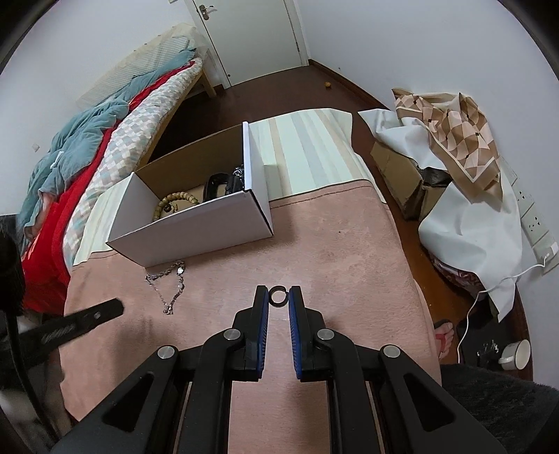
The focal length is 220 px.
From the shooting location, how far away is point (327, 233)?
0.208 meters

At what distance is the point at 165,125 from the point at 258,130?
2.462ft

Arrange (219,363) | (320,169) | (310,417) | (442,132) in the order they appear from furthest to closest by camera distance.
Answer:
1. (442,132)
2. (320,169)
3. (310,417)
4. (219,363)

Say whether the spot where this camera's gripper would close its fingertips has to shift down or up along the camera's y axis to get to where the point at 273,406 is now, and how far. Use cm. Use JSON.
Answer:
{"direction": "down", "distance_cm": 10.3}

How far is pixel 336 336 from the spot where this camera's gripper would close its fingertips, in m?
0.055

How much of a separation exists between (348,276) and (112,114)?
1049mm

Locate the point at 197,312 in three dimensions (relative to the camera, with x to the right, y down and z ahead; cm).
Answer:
(-8.1, 7.6, 19.8)

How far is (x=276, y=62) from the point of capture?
5.569 feet

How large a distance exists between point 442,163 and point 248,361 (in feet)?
2.288

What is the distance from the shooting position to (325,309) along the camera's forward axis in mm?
172

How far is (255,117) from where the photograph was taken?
1286mm

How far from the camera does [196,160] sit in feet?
0.846

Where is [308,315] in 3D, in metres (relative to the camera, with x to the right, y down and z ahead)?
(0.014, 0.037, 0.097)

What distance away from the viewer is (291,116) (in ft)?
1.116

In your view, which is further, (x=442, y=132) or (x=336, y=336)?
(x=442, y=132)

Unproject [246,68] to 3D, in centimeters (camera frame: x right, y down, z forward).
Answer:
(-32.1, -174.5, 170.8)

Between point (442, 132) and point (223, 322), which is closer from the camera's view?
point (223, 322)

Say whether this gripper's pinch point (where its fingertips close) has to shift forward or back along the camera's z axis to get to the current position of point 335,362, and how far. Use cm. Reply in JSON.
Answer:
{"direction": "back", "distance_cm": 6.5}

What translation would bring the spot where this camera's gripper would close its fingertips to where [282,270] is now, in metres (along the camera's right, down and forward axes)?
(0.003, -0.005, 0.071)

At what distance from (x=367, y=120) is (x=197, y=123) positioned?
1359mm

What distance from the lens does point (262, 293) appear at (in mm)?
111

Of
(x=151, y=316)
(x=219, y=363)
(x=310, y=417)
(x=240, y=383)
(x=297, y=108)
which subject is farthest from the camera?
(x=297, y=108)

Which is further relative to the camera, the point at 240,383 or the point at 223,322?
the point at 223,322

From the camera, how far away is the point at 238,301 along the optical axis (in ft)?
0.637

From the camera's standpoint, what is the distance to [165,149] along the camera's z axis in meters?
1.401

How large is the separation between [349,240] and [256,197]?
0.316ft

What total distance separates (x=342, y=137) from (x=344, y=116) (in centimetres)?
11.7
